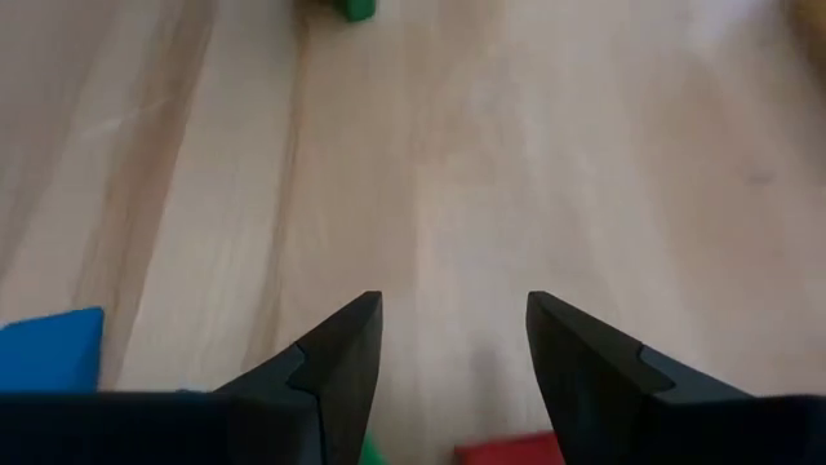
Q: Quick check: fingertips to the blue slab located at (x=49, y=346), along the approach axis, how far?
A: About 0.3 in.
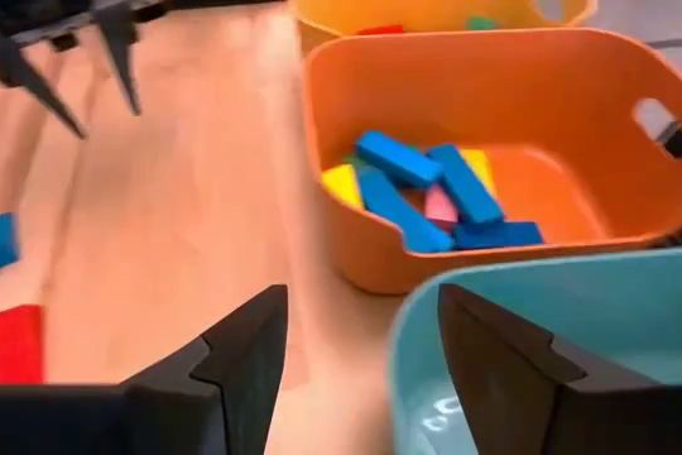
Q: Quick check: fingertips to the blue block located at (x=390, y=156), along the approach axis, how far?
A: About 10.1 in.
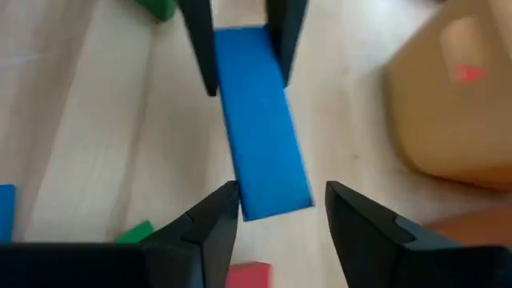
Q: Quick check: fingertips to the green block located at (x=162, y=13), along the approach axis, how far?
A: About 5.3 in.
